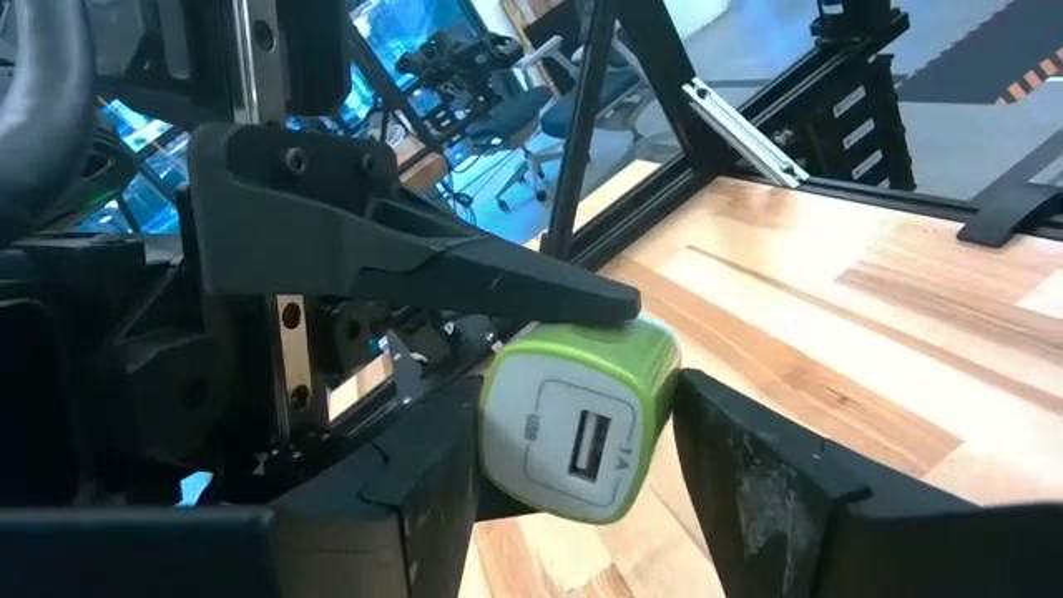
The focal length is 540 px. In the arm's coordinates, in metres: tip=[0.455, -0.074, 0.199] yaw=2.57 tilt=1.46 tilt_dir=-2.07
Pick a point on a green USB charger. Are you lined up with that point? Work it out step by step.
Green USB charger: pixel (580, 421)
Where the gripper would land if it went straight down: (584, 398)
Offset right in the picture ~ 0.004 m
Offset up in the picture ~ -0.020 m
Picture right, in the arm's axes = (cos(yaw), sin(yaw)) = (cos(2.57), sin(2.57)) = (-0.841, 0.541)
Picture up, in the arm's axes = (-sin(yaw), cos(yaw)) = (-0.541, -0.841)
Move = offset right * picture right + offset up * picture up = 0.004 * (-0.841, 0.541) + (-0.020) * (-0.541, -0.841) = (0.007, 0.019) m
Goal = tip + move = (0.455, -0.074) + (0.007, 0.019) = (0.462, -0.055) m
Distance to move = sqrt(0.007**2 + 0.019**2) = 0.02025 m
Lined up (within 0.02 m)? 0.02025 >= 0.02, so no
